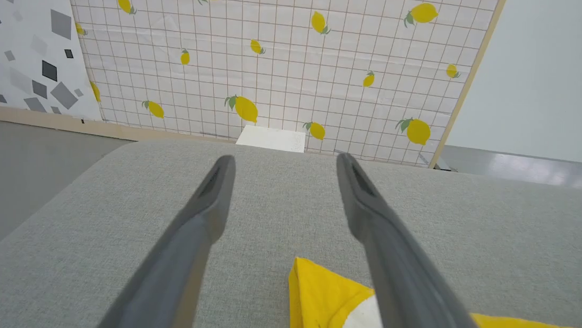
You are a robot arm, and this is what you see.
How far into the scene is the spot at pixel (539,29), counting from the camera? I need it in inches.
The depth is 32.6 inches.
how far away is the spot at pixel (439,7) from the camera in this shot
I need it in inches.
Somewhere near 27.1 inches.
What's the z-distance of the spot at pixel (107,90) from the camera? I need it in inches.
35.2 inches from the camera.
